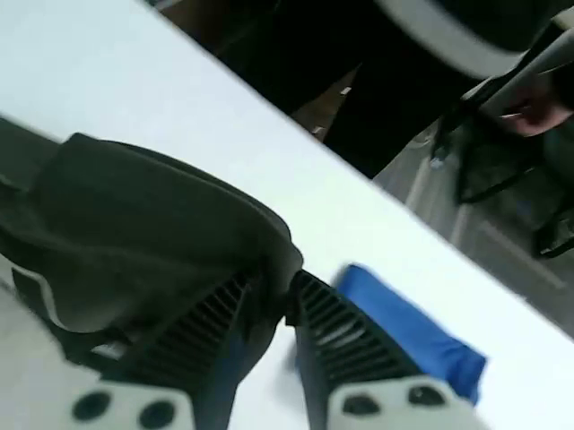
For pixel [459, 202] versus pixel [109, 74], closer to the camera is pixel [109, 74].
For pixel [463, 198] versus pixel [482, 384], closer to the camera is pixel [482, 384].
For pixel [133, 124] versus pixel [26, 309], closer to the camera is pixel [26, 309].
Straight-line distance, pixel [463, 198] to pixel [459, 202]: 0.024 metres.
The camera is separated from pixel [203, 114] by 0.444 metres.
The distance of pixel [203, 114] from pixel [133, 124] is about 0.075 metres.
